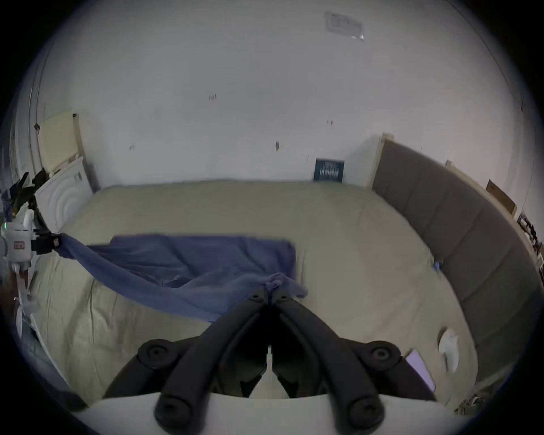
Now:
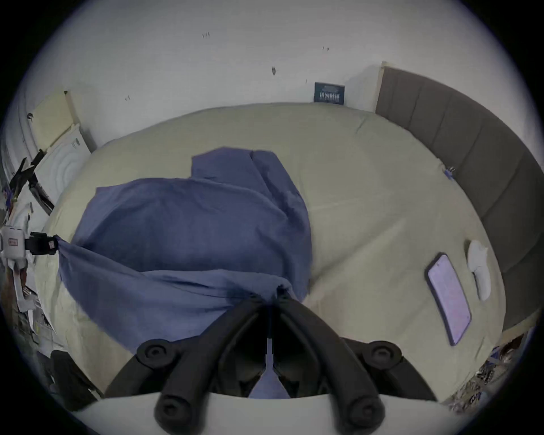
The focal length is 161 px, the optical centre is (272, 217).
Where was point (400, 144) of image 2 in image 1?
[394, 251]
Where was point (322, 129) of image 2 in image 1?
[324, 245]
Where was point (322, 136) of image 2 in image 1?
[323, 258]
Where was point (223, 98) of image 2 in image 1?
[225, 170]
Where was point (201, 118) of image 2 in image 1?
[205, 204]
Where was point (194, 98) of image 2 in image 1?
[196, 164]
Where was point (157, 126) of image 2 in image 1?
[159, 197]
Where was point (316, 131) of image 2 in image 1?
[318, 249]
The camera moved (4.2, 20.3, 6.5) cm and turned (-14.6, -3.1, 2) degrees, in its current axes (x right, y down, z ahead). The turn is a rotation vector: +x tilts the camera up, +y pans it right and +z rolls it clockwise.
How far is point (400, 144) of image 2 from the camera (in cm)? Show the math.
Same point in image 1: (394, 251)
Lens distortion: too large to triangulate
Depth by eye: about 33.6 cm
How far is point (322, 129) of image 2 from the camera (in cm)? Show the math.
Same point in image 1: (324, 245)
Lens distortion: too large to triangulate
Depth by eye: about 39.1 cm
